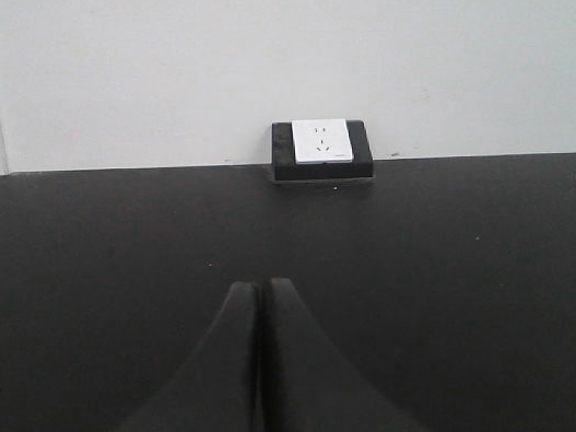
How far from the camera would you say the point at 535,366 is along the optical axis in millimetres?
413

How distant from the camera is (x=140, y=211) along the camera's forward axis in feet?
2.27

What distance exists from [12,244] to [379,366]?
1.434ft

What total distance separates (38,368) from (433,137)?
27.00 inches

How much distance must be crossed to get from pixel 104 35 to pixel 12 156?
0.25 metres

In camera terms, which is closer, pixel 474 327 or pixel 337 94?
pixel 474 327

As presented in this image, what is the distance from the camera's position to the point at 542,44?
2.755ft

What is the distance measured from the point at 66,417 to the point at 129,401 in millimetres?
41

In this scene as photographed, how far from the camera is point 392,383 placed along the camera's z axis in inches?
15.63

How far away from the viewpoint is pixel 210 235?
625 millimetres

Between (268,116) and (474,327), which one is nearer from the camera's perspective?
(474,327)

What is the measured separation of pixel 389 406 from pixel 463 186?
29.05 inches

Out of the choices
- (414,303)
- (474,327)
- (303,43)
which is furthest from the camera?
(303,43)

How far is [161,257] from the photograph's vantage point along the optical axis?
0.57 metres

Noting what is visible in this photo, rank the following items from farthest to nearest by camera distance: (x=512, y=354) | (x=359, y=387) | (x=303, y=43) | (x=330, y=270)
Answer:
(x=303, y=43), (x=330, y=270), (x=512, y=354), (x=359, y=387)

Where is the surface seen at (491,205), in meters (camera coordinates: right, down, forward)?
(0.258, -0.015, 0.703)

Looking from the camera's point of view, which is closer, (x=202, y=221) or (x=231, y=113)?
(x=202, y=221)

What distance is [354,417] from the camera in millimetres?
70

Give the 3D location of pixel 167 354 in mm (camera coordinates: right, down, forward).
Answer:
(-94, 108, 424)

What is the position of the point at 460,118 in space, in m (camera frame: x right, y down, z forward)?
(0.278, -0.158, 0.878)

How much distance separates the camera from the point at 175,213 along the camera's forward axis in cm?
68.5

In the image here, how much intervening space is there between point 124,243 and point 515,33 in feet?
2.15

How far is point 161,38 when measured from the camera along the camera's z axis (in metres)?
0.79
